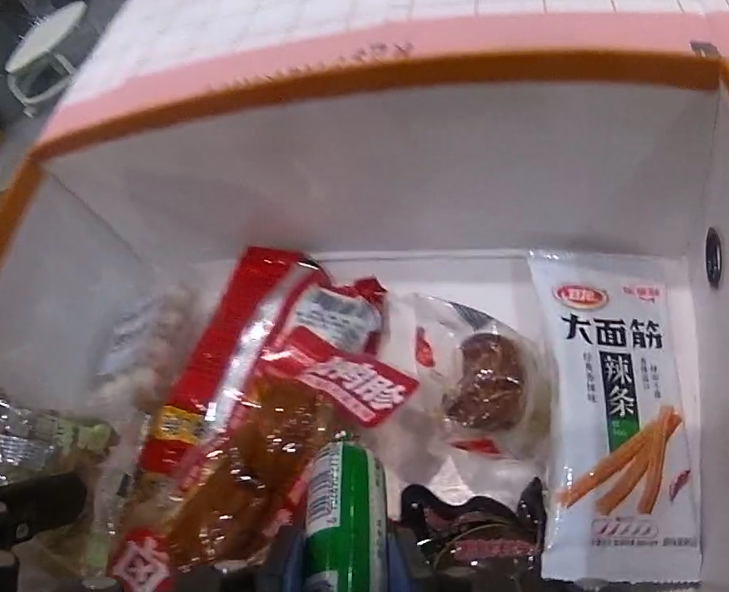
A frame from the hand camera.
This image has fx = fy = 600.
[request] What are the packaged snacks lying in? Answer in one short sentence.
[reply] They are lying in an open box with white inner walls and an orange-brown rim.
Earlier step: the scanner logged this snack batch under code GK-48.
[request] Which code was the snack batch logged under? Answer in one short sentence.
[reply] The snack batch was logged under code GK-48.
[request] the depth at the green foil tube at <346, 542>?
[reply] 4.7 inches.
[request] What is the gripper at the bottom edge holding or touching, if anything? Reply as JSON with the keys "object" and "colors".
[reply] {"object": "tube-shaped packet", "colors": ["green", "white"]}
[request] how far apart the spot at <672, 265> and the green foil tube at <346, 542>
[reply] 7.8 inches.
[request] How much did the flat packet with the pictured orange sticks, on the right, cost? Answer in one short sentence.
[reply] I can't tell its price from the photo.
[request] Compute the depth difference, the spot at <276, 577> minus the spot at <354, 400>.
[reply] -4.5 inches.
